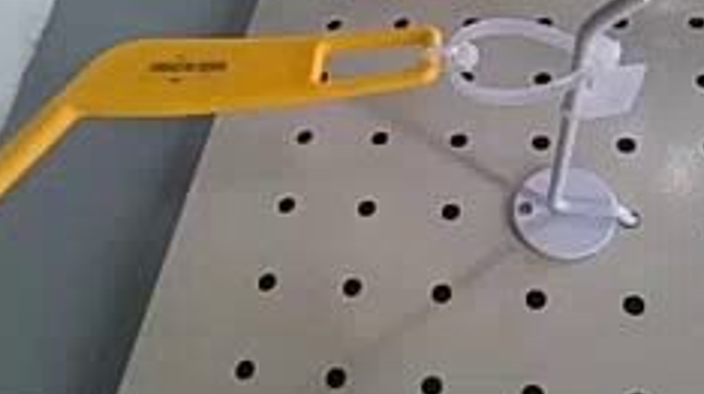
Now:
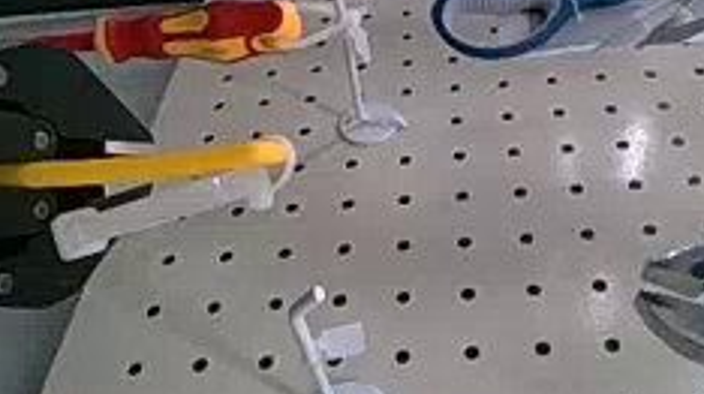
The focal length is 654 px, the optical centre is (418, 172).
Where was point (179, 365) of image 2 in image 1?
[354, 137]
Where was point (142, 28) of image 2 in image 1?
out of view
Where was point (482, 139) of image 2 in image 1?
out of view
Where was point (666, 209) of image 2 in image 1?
out of view
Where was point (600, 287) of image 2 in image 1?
out of view
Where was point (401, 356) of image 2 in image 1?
[623, 145]
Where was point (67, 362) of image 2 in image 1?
[227, 126]
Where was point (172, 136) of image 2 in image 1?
out of view
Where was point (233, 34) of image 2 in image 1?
out of view
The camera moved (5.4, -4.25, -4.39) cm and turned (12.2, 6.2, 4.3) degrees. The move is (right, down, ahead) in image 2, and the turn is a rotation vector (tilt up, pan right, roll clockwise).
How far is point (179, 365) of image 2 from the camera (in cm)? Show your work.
Match in image 1: (354, 137)
Lens distortion: small
Corrected for the turn = (354, 137) rotated by (-12.2, -6.2, -4.3) degrees = (283, 286)
Shift in x = 283 - 179 = 104 px
Pixels from centre = 283 - 418 = -135 px
Depth = (focal length * move right - pixels from centre * move ahead) / shift = (654 * 5.4 - (-135) * (-4.39)) / 104 = (3531.6 - 592.65) / 104 = 2938.95 / 104 = 28.3 cm
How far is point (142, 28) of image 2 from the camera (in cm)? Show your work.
Match in image 1: out of view, so can't triangulate
Depth by eye: about 31.6 cm
